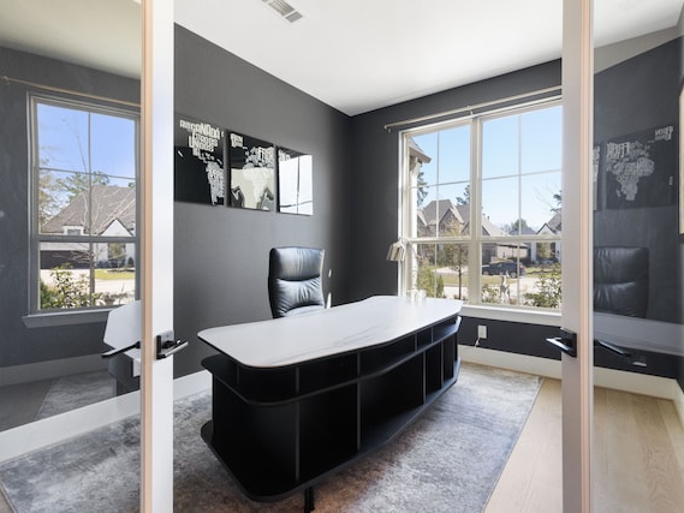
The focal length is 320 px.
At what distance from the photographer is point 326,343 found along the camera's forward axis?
5.10 ft

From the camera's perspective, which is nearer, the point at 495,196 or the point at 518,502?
the point at 518,502

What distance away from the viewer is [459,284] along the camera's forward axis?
3534 millimetres

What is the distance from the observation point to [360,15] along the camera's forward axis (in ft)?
7.83

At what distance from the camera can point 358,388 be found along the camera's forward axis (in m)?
1.54

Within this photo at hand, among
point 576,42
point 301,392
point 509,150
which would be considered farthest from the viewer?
point 509,150

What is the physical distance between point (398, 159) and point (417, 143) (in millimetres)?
294

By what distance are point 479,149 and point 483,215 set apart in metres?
0.71

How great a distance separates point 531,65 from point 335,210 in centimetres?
254

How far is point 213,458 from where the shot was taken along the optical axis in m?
1.83

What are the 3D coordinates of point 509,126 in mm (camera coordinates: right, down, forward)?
(1726, -1335, 3228)

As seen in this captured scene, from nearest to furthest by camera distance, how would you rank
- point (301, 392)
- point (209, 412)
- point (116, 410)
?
point (116, 410) → point (301, 392) → point (209, 412)

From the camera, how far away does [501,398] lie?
98.9 inches

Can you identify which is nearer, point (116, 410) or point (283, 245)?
point (116, 410)

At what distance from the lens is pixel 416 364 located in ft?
6.78

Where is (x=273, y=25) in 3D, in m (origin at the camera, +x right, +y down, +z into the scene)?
(-0.52, -1.80, 2.55)

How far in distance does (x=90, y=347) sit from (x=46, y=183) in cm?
48

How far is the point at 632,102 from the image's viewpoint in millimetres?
870

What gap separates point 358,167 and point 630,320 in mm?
3706

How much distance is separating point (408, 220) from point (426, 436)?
2525 millimetres

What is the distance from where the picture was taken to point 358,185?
14.1 feet

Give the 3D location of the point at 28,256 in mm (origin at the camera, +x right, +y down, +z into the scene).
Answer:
(-795, 0, 866)

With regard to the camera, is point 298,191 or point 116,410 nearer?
point 116,410
